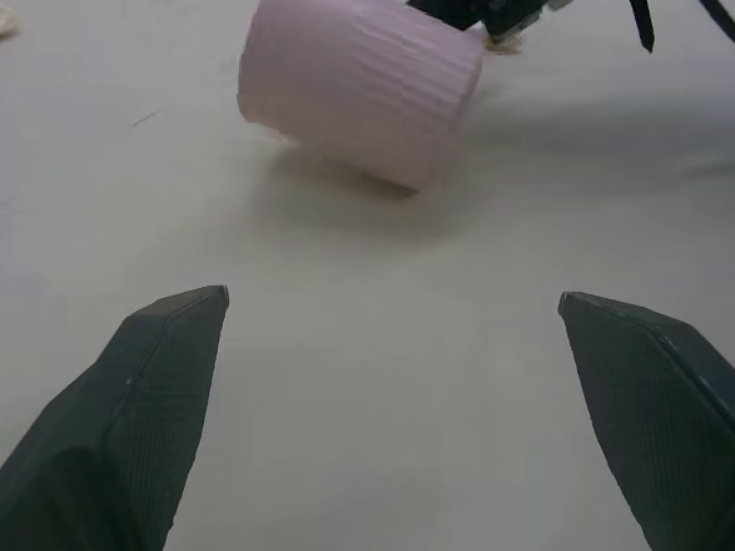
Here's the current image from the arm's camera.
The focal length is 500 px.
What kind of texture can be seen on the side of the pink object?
Its side has a ribbed texture of fine parallel ridges.

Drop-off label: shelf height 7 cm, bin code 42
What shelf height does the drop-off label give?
7 cm

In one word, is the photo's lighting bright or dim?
Dim

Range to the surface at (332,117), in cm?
21.8

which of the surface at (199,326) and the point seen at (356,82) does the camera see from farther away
point seen at (356,82)

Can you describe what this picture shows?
Two dark gripper fingers reach in over a pale surface, with a pink, ribbed, cup-like object lying beyond them and some dark items at the top edge.

